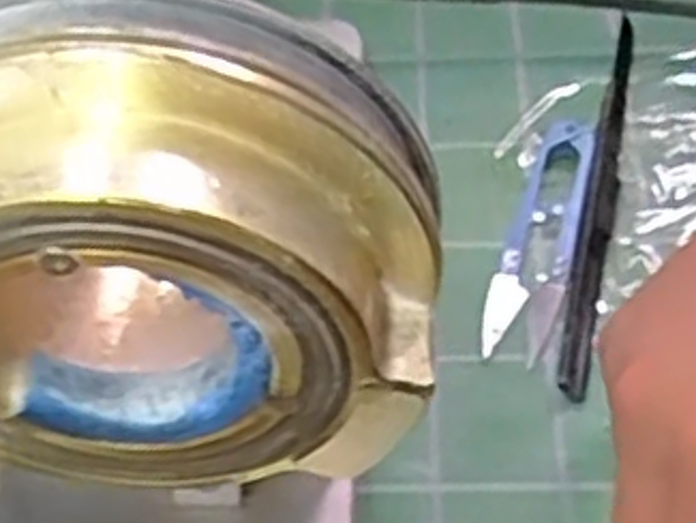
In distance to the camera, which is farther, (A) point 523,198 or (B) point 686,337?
(A) point 523,198

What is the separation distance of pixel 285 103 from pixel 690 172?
0.282m

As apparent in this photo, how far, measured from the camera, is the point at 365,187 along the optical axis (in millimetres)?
230

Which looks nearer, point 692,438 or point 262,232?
point 262,232

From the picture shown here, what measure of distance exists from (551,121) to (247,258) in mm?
280

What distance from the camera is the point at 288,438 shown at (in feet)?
0.856

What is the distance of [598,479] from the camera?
38.2 cm

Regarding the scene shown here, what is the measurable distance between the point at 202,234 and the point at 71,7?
47 millimetres

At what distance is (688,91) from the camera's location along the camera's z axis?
486mm

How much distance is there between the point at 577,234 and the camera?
437 millimetres

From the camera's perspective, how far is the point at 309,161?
0.225 m

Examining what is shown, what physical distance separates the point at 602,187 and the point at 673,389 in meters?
0.142

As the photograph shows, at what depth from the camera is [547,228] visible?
444 mm

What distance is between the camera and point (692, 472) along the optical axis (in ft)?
1.023

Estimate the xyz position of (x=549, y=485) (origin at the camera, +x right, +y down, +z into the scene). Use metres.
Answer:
(0.061, 0.068, 0.381)

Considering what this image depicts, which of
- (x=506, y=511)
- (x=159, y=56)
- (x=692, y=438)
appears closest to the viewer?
(x=159, y=56)

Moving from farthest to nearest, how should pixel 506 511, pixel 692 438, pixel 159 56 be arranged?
pixel 506 511
pixel 692 438
pixel 159 56

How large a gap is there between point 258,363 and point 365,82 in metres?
0.057

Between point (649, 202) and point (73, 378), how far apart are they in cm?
26.5

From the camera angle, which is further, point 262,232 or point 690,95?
point 690,95

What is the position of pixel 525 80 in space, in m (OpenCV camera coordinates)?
(0.069, -0.071, 0.496)

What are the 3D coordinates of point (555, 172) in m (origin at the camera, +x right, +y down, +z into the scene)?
(0.075, -0.032, 0.460)

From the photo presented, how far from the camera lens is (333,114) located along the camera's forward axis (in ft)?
0.720
